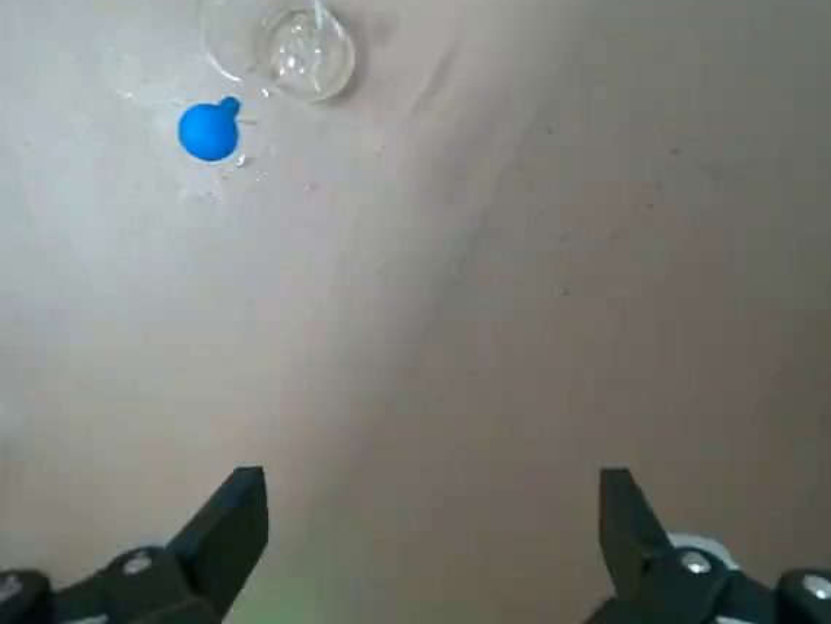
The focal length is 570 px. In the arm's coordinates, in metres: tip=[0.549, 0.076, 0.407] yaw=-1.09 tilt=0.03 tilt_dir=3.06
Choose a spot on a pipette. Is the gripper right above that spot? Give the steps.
Pipette: pixel (207, 131)
Going straight down, the gripper lands at: (466, 275)
Gap right in the picture ≈ -0.150 m
Gap up in the picture ≈ 0.117 m
Picture right, in the arm's axes = (cos(yaw), sin(yaw)) = (cos(-1.09), sin(-1.09)) = (0.462, -0.887)
Picture up, in the arm's axes = (-sin(yaw), cos(yaw)) = (0.887, 0.462)
Move = gap right · picture right + gap up · picture up = -0.150 · (0.462, -0.887) + 0.117 · (0.887, 0.462) = (0.034, 0.187) m
New position = tip + move = (0.549, 0.076) + (0.034, 0.187) = (0.583, 0.263) m
Distance to move = √(0.034² + 0.187²) = 0.190 m
Lined up (within 0.02 m)? 0.190 ≥ 0.02, so no
